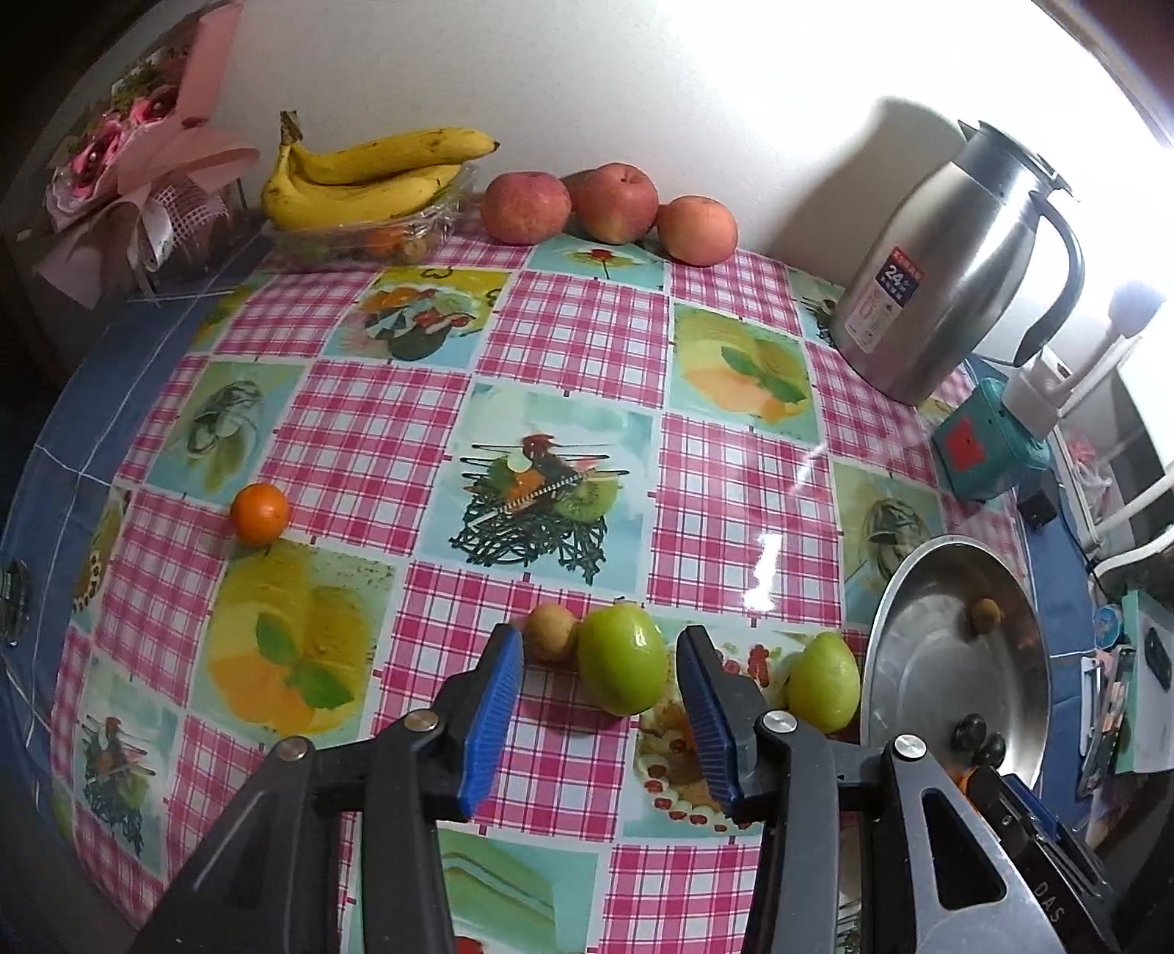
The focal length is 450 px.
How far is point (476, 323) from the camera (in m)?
0.29
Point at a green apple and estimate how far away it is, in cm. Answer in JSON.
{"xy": [621, 650], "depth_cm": 18.0}
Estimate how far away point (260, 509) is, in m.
0.19
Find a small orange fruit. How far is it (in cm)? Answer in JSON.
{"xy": [258, 514], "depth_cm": 18.9}
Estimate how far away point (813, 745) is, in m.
0.07
